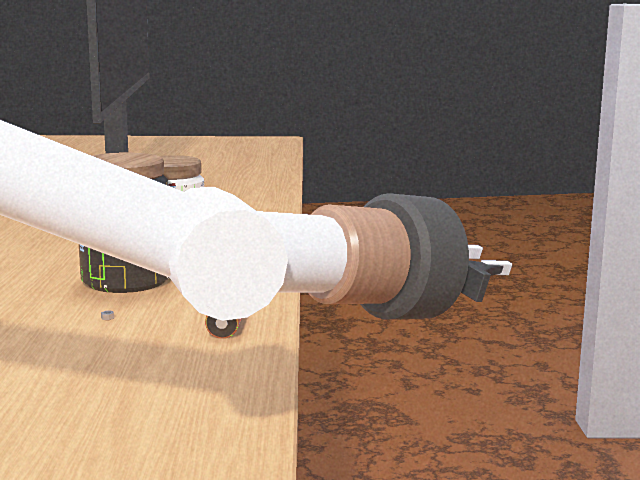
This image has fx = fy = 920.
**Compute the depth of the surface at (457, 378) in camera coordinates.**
2.43 metres

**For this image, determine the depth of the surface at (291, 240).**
0.49 metres

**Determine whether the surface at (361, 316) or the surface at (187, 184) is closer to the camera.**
the surface at (187, 184)

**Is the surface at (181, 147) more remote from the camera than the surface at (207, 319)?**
yes

